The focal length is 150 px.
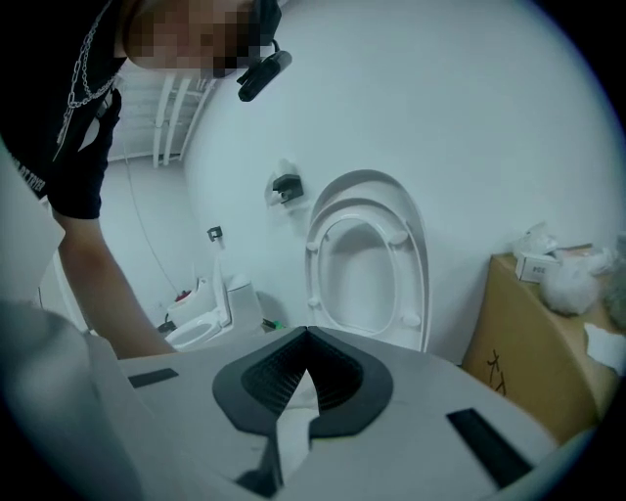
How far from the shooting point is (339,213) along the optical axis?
37.3 cm

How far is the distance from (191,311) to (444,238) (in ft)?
6.805

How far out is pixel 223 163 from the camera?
1023 mm

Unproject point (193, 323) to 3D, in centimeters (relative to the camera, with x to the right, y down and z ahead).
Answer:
(-81.9, 48.1, 80.2)

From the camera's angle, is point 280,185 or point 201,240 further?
point 201,240

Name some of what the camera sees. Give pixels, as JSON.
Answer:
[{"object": "white strip", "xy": [290, 417]}]

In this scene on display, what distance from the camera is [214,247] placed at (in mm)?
1566

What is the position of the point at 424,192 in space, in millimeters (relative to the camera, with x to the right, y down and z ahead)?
(373, -203, 402)

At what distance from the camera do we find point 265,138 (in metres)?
0.705

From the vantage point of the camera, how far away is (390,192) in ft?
1.104

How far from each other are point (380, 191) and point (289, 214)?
20.41 inches

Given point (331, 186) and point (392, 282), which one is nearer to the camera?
point (392, 282)

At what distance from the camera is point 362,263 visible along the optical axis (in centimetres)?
41.7

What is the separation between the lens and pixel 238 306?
0.809m

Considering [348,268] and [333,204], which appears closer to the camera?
[333,204]

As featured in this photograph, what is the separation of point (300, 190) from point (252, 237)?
551 millimetres

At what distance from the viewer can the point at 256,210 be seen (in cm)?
92.7

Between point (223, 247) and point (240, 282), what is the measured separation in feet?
2.527
